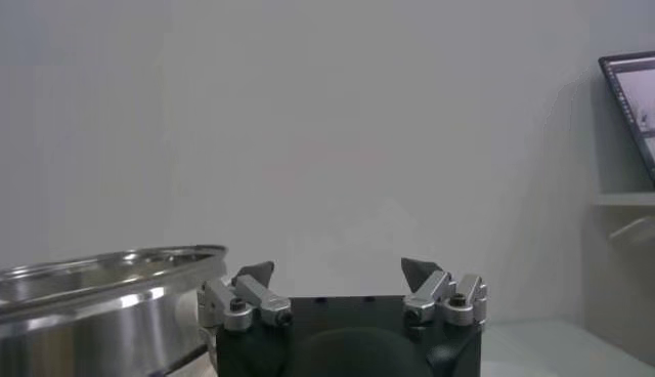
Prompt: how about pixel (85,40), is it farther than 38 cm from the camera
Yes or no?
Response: Yes

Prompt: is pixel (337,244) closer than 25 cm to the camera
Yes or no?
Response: No

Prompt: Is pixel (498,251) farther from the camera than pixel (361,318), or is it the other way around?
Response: Pixel (498,251)

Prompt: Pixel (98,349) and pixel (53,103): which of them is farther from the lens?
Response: Pixel (53,103)

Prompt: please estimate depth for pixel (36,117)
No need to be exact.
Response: 61 cm

